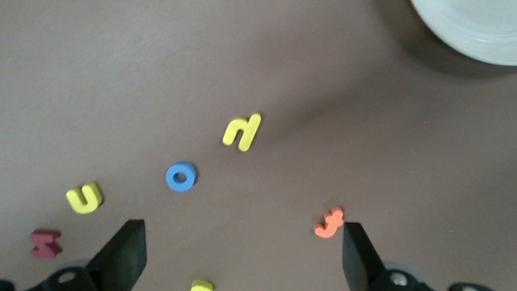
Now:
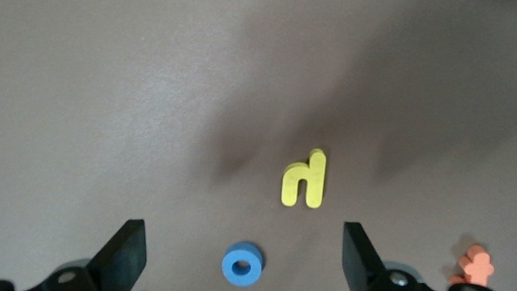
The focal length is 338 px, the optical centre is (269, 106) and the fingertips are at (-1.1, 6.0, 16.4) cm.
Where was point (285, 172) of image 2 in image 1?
[230, 121]
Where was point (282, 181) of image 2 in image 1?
[227, 126]
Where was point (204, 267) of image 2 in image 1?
[152, 172]
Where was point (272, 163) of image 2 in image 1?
[223, 113]
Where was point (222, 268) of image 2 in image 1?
[166, 175]
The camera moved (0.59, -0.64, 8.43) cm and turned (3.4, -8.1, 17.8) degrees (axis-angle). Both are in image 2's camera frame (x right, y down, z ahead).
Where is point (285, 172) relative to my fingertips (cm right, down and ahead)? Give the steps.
In image 1: (230, 121)
Lens distortion: small
With the camera's turn undone = (230, 121) rotated by (-3.4, 8.1, -17.8) degrees = (287, 145)
Shift in y = 145 - 172 = -27 px
Pixels from centre = 145 - 106 = 39 px
Depth = (focal length * move down - pixels from centre * move ahead) / shift = (338 * (-0.64) - 39 * 8.43) / (-27) = (-216.32 - 328.77) / (-27) = -545.09 / (-27) = 20.2 cm
Right of the camera = (x - centre x) * depth / focal length = (285 - 269) * 20.2 / 338 = 1.0 cm
Down from the camera = (y - centre y) * depth / focal length = (172 - 106) * 20.2 / 338 = 3.9 cm
Offset = (right, down, depth) - fingertips = (1.0, 3.9, 20.2) - (-1.1, 6.0, 16.4) = (2.1, -2.1, 3.8) cm
Between the fingers? no
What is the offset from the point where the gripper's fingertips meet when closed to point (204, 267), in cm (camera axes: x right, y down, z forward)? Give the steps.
In image 1: (152, 172)
Lens distortion: small
With the camera's turn undone = (152, 172) rotated by (-3.4, 8.1, -17.8) degrees = (229, 215)
Shift in y = 215 - 267 = -52 px
Pixels from centre = 215 - 106 = 109 px
Depth = (focal length * move down - pixels from centre * move ahead) / shift = (338 * (-0.64) - 109 * 8.43) / (-52) = (-216.32 - 918.87) / (-52) = -1135.19 / (-52) = 21.8 cm
Right of the camera = (x - centre x) * depth / focal length = (204 - 269) * 21.8 / 338 = -4.2 cm
Down from the camera = (y - centre y) * depth / focal length = (267 - 106) * 21.8 / 338 = 10.4 cm
Offset = (right, down, depth) - fingertips = (-4.2, 10.4, 21.8) - (-1.1, 6.0, 16.4) = (-3.1, 4.4, 5.4) cm
Between the fingers? no
